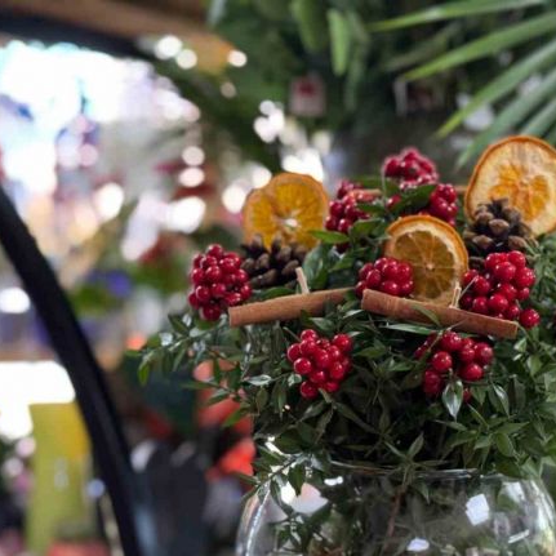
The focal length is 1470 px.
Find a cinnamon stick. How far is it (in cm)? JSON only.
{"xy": [440, 312], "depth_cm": 71.5}
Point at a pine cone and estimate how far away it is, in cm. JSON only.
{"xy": [497, 230], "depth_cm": 75.9}
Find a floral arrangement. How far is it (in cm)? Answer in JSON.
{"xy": [412, 323], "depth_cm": 71.8}
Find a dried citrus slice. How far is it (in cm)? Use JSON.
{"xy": [524, 182], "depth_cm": 79.6}
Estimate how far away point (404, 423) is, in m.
0.744
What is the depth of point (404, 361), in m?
0.717
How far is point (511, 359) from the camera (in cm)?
74.2
